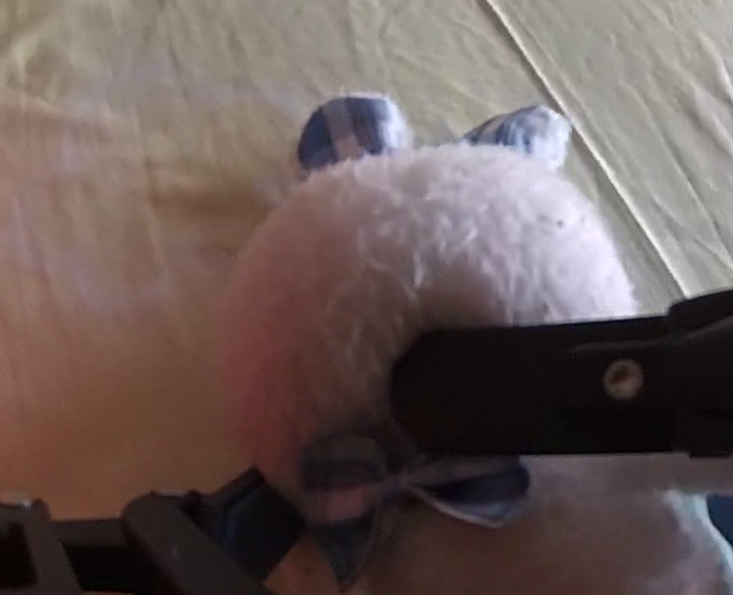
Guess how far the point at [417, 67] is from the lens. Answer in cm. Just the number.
22.1
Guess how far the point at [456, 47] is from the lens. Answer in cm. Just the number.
22.6
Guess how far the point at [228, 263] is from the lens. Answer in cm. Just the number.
19.0
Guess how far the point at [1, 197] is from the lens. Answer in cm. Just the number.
19.6
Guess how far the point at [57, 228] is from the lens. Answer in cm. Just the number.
19.3
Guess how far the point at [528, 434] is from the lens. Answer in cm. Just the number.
9.7
